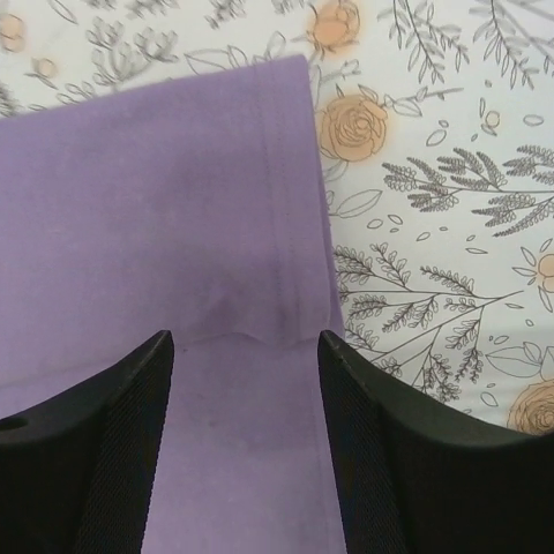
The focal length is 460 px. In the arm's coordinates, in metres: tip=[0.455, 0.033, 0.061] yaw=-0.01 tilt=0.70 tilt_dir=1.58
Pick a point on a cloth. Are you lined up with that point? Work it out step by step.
Cloth: pixel (52, 237)
Spot straight below the gripper: (247, 306)
Offset right in the image ≈ -0.084 m
Offset up in the image ≈ 0.030 m
Image right, in the arm's axes = (cos(yaw), sin(yaw)) = (cos(-0.01), sin(-0.01)) = (1.000, -0.010)
Image up, in the arm's axes = (-sin(yaw), cos(yaw)) = (0.010, 1.000)
Move = offset right × image right + offset up × image up = -0.084 × (1.000, -0.010) + 0.030 × (0.010, 1.000) = (-0.084, 0.031) m
New position = tip + move = (0.455, 0.033) + (-0.084, 0.031) = (0.371, 0.064) m
Distance to move = √((-0.084)² + 0.031²) = 0.090 m
Lined up (within 0.02 m)? 0.090 ≥ 0.02, so no
